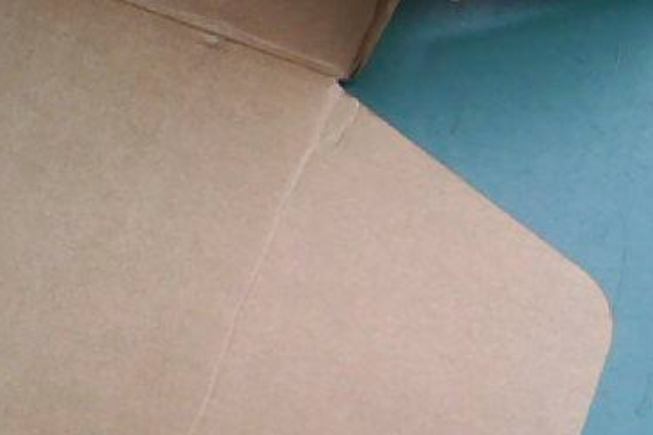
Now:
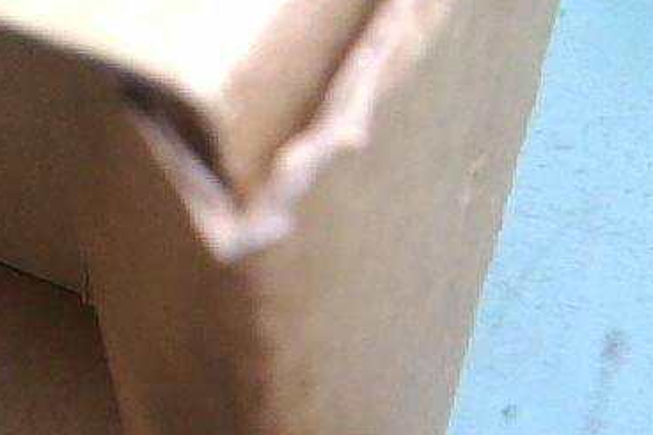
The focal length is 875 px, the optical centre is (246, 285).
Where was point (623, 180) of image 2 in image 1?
out of view
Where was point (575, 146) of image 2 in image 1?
out of view
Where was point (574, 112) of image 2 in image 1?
out of view
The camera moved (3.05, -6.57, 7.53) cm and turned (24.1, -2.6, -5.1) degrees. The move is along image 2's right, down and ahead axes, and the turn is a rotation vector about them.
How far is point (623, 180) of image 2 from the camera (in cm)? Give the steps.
In image 1: out of view, so can't triangulate
Depth by eye ≈ 28.3 cm
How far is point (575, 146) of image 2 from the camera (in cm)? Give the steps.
In image 1: out of view, so can't triangulate
Depth by eye ≈ 29.2 cm
